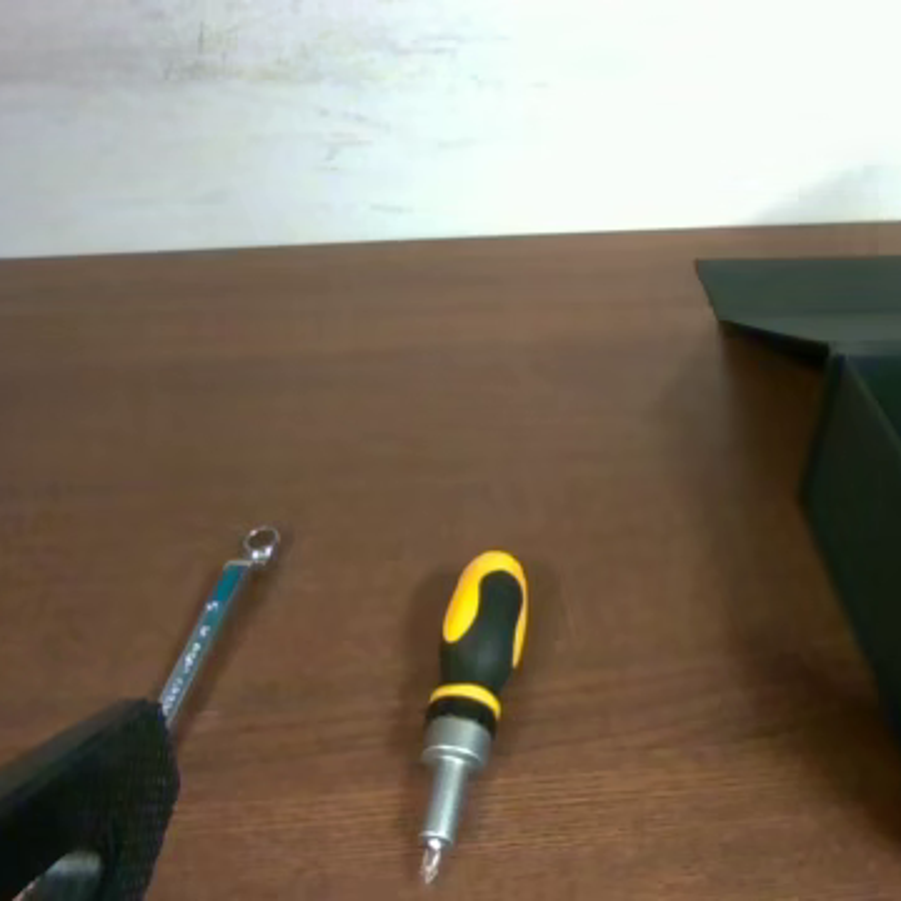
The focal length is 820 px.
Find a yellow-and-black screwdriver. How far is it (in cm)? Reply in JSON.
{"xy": [489, 609], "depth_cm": 29.3}
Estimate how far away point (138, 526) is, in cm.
36.5
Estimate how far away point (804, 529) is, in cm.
36.8
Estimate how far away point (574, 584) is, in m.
0.341
